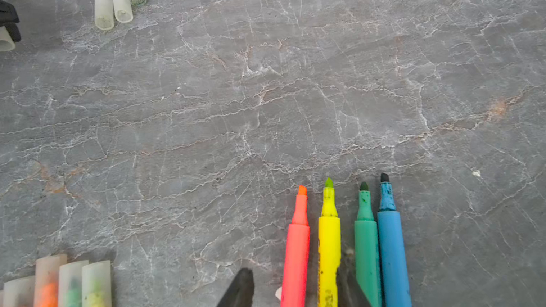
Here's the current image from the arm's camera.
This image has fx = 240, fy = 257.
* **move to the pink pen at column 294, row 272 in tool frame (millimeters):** 4 right / 51 down / 42 forward
